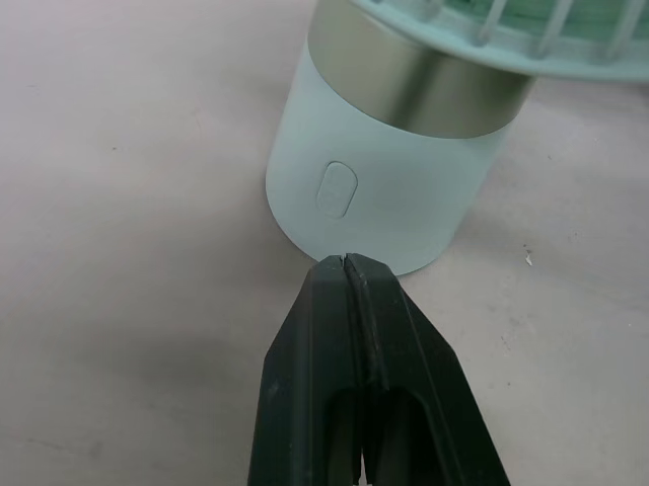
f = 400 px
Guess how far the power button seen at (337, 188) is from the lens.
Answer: around 0.120 meters
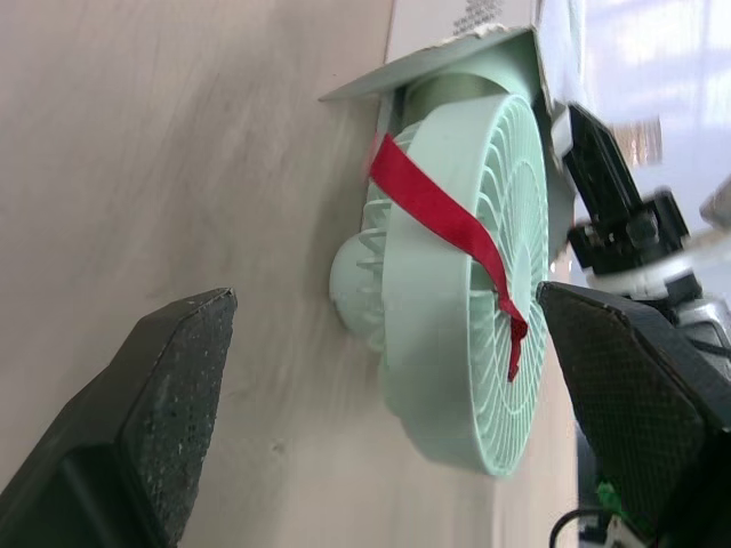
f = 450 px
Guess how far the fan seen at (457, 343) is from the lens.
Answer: around 0.115 meters
